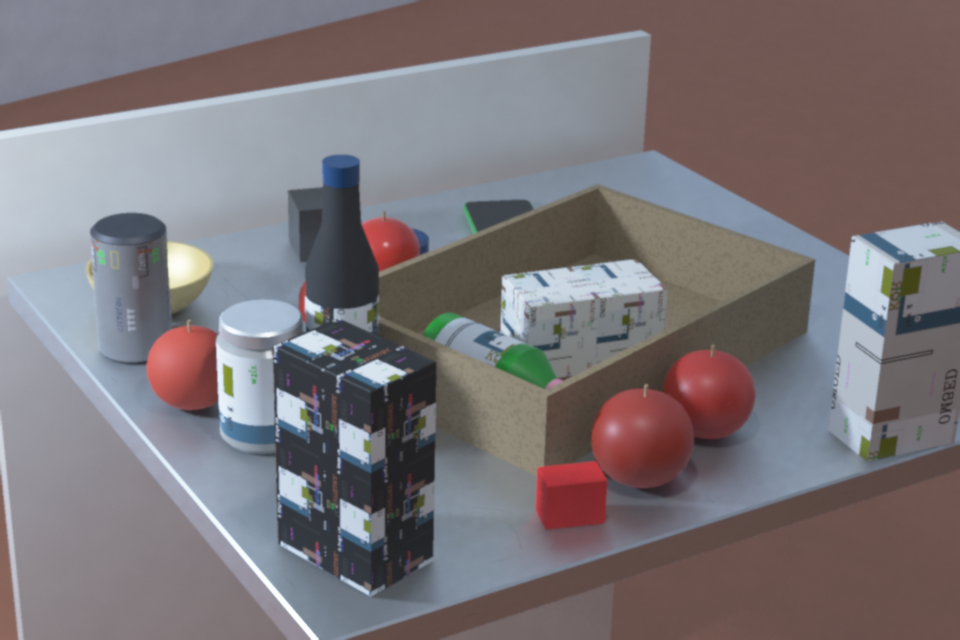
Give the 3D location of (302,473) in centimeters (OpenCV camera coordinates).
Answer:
(-12.8, 11.1, 132.9)

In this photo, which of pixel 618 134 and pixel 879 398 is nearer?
pixel 879 398

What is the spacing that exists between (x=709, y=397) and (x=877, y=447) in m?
0.145

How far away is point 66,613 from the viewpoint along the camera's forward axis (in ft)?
6.661

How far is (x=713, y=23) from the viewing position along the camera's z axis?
5360 millimetres

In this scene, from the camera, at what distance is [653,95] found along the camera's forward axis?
4.762 metres

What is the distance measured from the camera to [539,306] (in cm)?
158.0

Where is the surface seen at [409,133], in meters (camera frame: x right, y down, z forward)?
(-0.077, -0.205, 2.017)

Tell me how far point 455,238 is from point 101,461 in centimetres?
45.4

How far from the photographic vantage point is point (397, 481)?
1.299 m

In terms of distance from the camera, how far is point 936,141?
4.502 meters

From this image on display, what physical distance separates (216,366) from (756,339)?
487 millimetres

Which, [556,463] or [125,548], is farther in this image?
[125,548]

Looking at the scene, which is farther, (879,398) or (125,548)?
(125,548)

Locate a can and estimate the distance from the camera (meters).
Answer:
(130, 285), 1.598 meters

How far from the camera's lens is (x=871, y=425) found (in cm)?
149.6

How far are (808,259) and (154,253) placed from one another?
59.4 centimetres

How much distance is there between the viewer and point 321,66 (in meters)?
4.910

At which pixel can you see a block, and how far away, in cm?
[571,495], 139.7 cm
